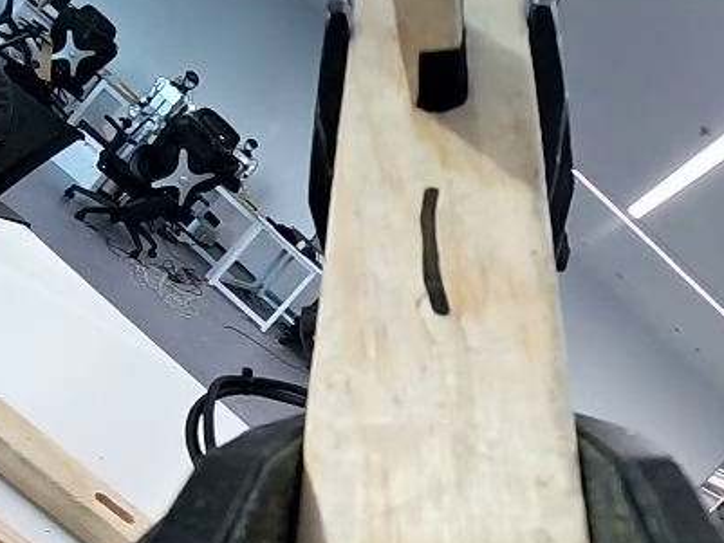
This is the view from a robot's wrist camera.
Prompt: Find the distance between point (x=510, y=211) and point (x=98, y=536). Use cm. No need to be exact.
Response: 36 cm

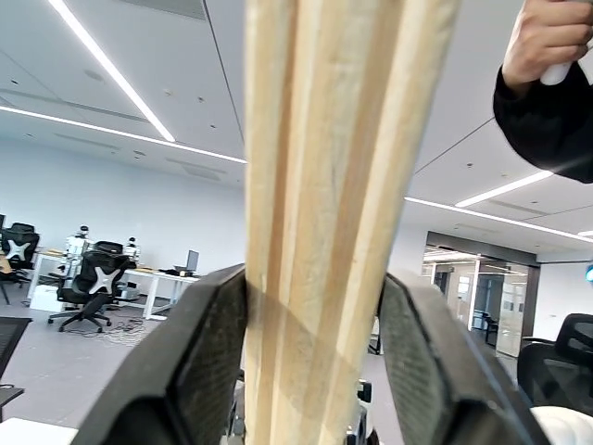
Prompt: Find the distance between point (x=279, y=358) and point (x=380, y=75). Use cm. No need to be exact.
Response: 8 cm

